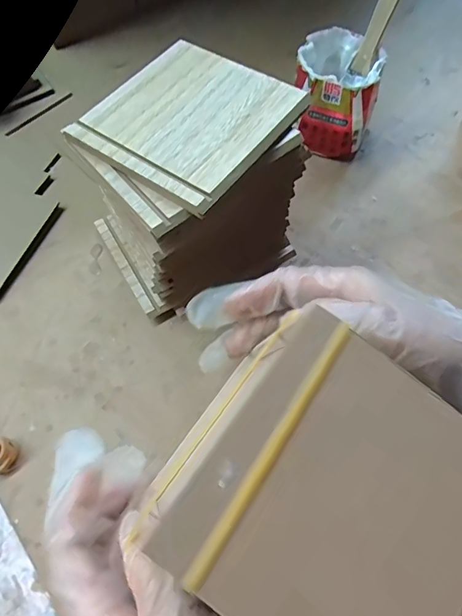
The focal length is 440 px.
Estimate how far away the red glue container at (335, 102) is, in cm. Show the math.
Edge pixels: (340, 27), (340, 160)
Physical size: about 11.6 cm
Size in pixels = 160 - 27 = 133 px
Distance = focal length * physical size / size in pixels = 440 * 11.6 / 133 = 38.4 cm
